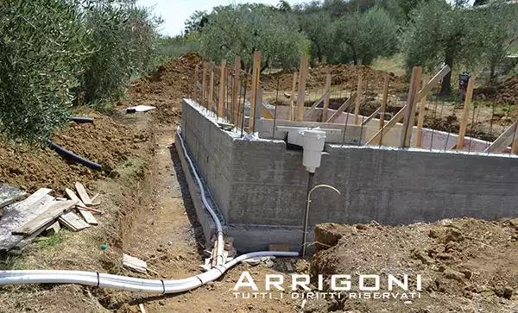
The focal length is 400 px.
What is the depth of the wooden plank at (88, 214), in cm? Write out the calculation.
Endpoints: (79, 207), (94, 225)
True size ≈ 39.9 cm
Size in the image = sqrt((94 - 79)^2 + (225 - 207)^2) = 23 px
Depth = focal length * true size / size in the image = 400 * 39.9 / 23 = 693.9 cm
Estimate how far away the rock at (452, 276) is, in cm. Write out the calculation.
Endpoints: (443, 271), (464, 277)
True size ≈ 24.2 cm
Size in the image = sqrt((464 - 443)^2 + (277 - 271)^2) = 22 px
Depth = focal length * true size / size in the image = 400 * 24.2 / 22 = 440.0 cm
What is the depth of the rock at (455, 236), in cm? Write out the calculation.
Endpoints: (445, 236), (463, 236)
True size ≈ 23.6 cm
Size in the image = 463 - 445 = 18 px
Depth = focal length * true size / size in the image = 400 * 23.6 / 18 = 524.4 cm
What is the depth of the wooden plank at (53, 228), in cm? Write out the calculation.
Endpoints: (46, 234), (60, 224)
True size ≈ 24.7 cm
Size in the image = sqrt((60 - 46)^2 + (234 - 224)^2) = 17 px
Depth = focal length * true size / size in the image = 400 * 24.7 / 17 = 581.2 cm
